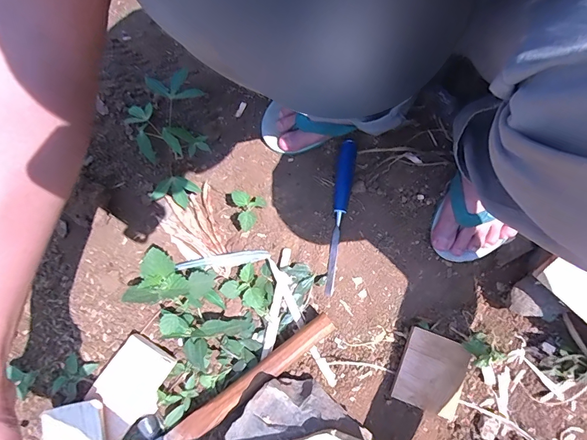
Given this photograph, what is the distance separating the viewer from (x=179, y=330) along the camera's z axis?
0.477m

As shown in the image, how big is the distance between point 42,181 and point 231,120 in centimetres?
33.8

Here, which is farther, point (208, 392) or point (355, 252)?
point (355, 252)

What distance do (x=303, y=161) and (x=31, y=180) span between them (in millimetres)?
368

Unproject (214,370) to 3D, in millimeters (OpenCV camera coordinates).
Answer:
(-107, 205, 505)

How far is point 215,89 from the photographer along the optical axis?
0.564m

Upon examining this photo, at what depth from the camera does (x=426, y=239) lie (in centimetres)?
54.6

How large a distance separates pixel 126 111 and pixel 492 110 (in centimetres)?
44.3

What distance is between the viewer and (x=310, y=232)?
54.0 centimetres

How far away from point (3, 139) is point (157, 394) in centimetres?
37.1

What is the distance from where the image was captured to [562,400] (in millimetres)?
477

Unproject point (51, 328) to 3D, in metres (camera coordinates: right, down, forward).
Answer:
(-0.318, 0.142, 0.488)

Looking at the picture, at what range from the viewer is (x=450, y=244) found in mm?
526

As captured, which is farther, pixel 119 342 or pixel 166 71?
pixel 166 71

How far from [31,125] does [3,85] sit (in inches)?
1.01

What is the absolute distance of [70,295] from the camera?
19.16 inches

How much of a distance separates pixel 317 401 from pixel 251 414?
78 mm

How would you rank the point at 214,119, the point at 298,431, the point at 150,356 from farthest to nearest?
the point at 214,119, the point at 150,356, the point at 298,431

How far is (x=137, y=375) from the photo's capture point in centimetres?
48.0

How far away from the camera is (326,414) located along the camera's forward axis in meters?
0.434

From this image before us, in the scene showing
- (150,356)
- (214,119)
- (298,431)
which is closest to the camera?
(298,431)

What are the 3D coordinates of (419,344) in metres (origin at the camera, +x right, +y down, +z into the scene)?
(0.166, 0.164, 0.490)

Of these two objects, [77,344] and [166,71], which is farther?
[166,71]
